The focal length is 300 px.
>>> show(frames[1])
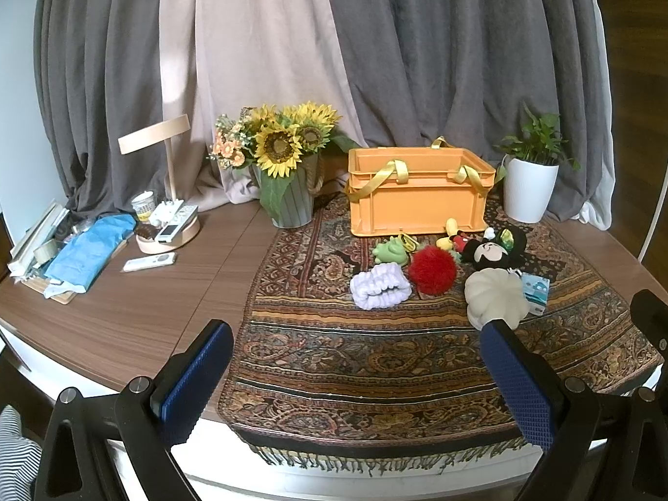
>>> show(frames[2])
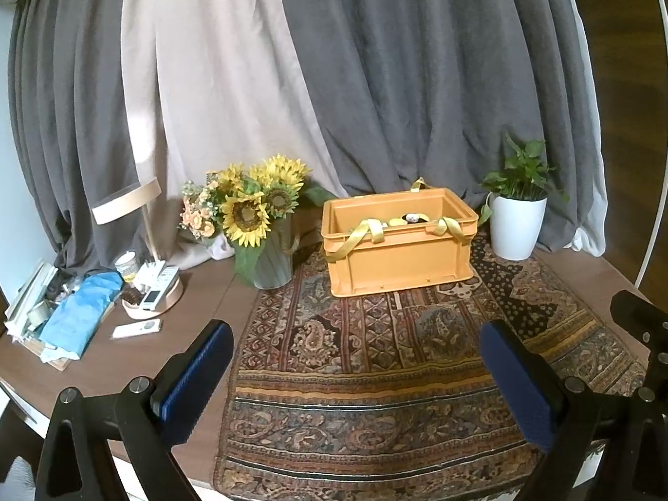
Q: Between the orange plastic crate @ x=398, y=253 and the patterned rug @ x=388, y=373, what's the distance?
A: In the real scene, the orange plastic crate @ x=398, y=253 and the patterned rug @ x=388, y=373 are separated by 227 mm, point to point.
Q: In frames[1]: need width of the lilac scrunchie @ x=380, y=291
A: Edge to edge, the lilac scrunchie @ x=380, y=291 spans 83 mm.
